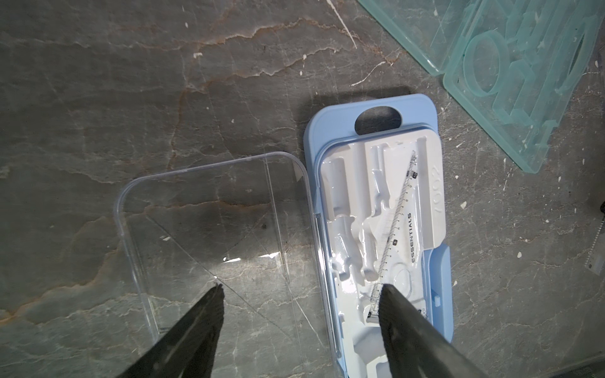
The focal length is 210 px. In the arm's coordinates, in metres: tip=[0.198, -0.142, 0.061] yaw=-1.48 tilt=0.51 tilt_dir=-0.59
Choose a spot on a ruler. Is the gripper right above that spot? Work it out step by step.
Ruler: at (410, 175)
Going straight down, the gripper lands at: (276, 256)
Error right in the image ≈ 0.087 m
Error up in the image ≈ 0.051 m
Image right, in the arm's axes = (cos(yaw), sin(yaw)) = (cos(-1.48), sin(-1.48)) = (0.091, -0.996)
Image up, in the arm's axes = (-sin(yaw), cos(yaw)) = (0.996, 0.091)
Move = error right × image right + error up × image up = 0.087 × (0.091, -0.996) + 0.051 × (0.996, 0.091) = (0.059, -0.082) m
New position = tip + move = (0.198, -0.142) + (0.059, -0.082) = (0.257, -0.224) m
Distance to move = √(0.059² + (-0.082)²) = 0.101 m
Lined up (within 0.02 m)? 0.101 ≥ 0.02, so no
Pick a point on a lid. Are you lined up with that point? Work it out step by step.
Lid: at (215, 222)
Going straight down, the gripper lands at: (276, 256)
Error right in the image ≈ -0.038 m
Error up in the image ≈ 0.026 m
Image right, in the arm's axes = (cos(yaw), sin(yaw)) = (cos(-1.48), sin(-1.48)) = (0.091, -0.996)
Image up, in the arm's axes = (-sin(yaw), cos(yaw)) = (0.996, 0.091)
Move = error right × image right + error up × image up = -0.038 × (0.091, -0.996) + 0.026 × (0.996, 0.091) = (0.022, 0.040) m
New position = tip + move = (0.198, -0.142) + (0.022, 0.040) = (0.220, -0.102) m
Distance to move = √(0.022² + 0.040²) = 0.046 m
Lined up (within 0.02 m)? 0.046 ≥ 0.02, so no
